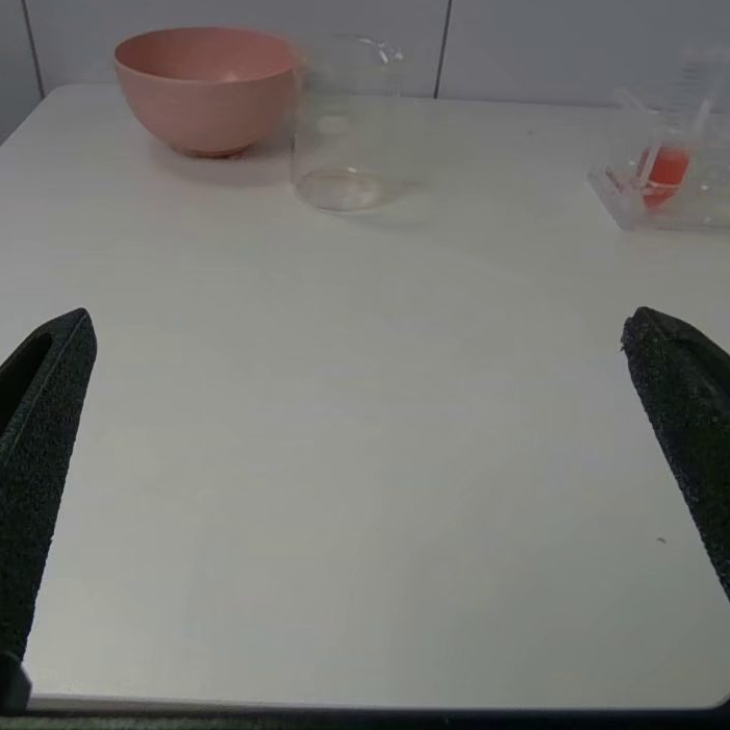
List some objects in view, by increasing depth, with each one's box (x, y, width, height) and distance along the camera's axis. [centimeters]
1. pink bowl: [115, 27, 182, 130]; 48.2 cm
2. clear glass beaker: [291, 35, 112, 176]; 49.7 cm

